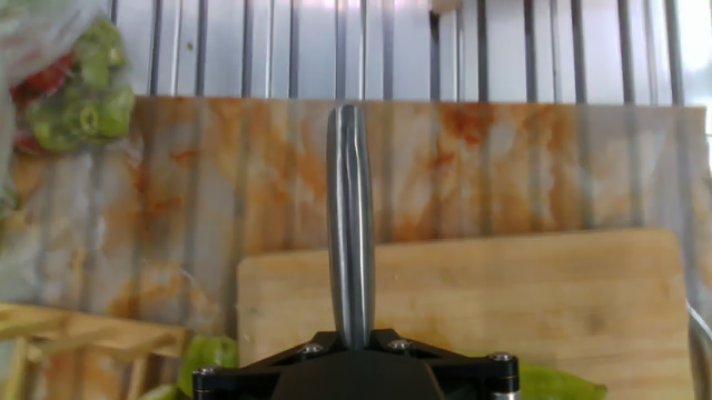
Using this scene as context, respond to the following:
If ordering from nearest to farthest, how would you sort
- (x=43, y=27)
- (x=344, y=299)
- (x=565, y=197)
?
(x=344, y=299), (x=43, y=27), (x=565, y=197)

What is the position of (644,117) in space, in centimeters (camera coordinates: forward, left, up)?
(41.9, -23.6, 7.5)

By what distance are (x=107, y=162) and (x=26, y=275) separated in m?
0.112

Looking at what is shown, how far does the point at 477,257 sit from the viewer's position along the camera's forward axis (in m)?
0.389

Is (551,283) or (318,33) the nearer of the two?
(551,283)

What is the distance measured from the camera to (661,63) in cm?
42.5

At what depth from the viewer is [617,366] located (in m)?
0.375

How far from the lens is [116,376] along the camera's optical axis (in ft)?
1.301

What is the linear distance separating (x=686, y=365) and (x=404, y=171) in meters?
0.258

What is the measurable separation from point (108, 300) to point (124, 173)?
0.105 meters

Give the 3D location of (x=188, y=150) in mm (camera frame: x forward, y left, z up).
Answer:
(424, 145, 48)

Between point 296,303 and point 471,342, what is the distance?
136mm

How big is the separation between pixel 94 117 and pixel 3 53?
0.084 meters

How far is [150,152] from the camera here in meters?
0.425

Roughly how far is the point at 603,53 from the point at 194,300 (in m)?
0.398

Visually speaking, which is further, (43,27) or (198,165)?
(198,165)

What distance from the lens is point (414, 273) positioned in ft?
1.274

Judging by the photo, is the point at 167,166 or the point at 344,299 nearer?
the point at 344,299

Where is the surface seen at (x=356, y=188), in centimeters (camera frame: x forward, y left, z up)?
(16.0, 0.1, 0.6)

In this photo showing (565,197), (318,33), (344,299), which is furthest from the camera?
(318,33)

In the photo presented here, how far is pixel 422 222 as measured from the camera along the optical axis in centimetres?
41.1

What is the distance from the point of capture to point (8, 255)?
41.6 cm

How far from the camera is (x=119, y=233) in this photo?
415mm
